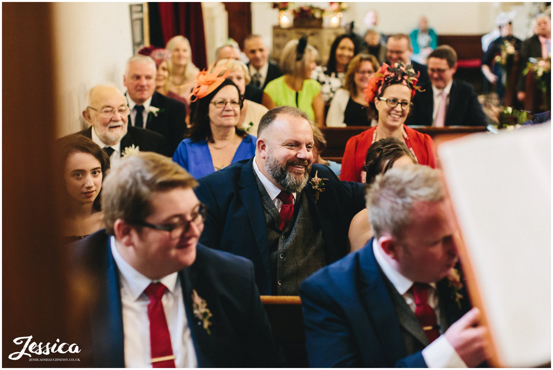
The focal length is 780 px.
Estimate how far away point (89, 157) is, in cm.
219.2
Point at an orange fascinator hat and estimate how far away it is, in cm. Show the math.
Pixel: (208, 82)
Opposite edges: (190, 97), (225, 68)
Size in the image = √((225 - 190)² + (97 - 68)²) = 45 px
Physical size ≈ 17.5 cm
Distance = focal length · physical size / size in the image = 780 · 17.5 / 45 = 303.3 cm
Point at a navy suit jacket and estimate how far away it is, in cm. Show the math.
Pixel: (210, 284)
Opposite edges: (76, 264), (270, 329)
Size in the image = √((270 - 76)² + (329 - 264)²) = 205 px
Physical size ≈ 43.1 cm
Distance = focal length · physical size / size in the image = 780 · 43.1 / 205 = 164.0 cm
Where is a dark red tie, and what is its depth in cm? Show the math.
Pixel: (159, 328)
Opposite edges: (154, 283), (164, 367)
Size in the image = √((164 - 154)² + (367 - 283)²) = 85 px
Physical size ≈ 17.2 cm
Distance = focal length · physical size / size in the image = 780 · 17.2 / 85 = 157.8 cm
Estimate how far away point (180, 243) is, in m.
1.525
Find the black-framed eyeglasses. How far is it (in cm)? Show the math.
Pixel: (180, 225)
Opposite edges: (132, 224), (205, 217)
Size in the image = √((205 - 132)² + (224 - 217)²) = 73 px
Physical size ≈ 14.3 cm
Distance = focal length · physical size / size in the image = 780 · 14.3 / 73 = 152.8 cm
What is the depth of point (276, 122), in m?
2.312
